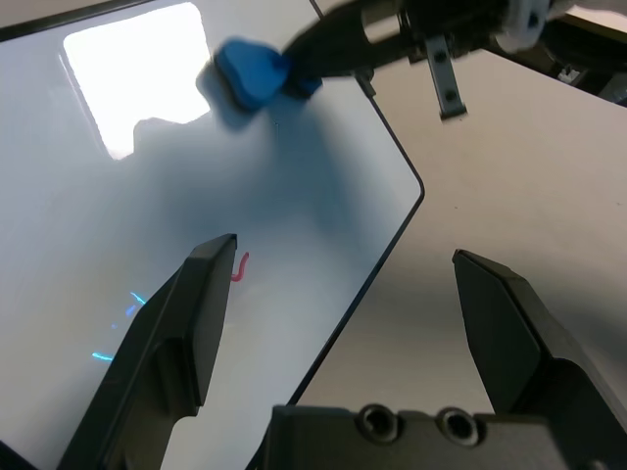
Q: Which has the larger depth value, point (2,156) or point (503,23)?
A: Probably point (503,23).
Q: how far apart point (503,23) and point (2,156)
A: I get 23.0 cm.
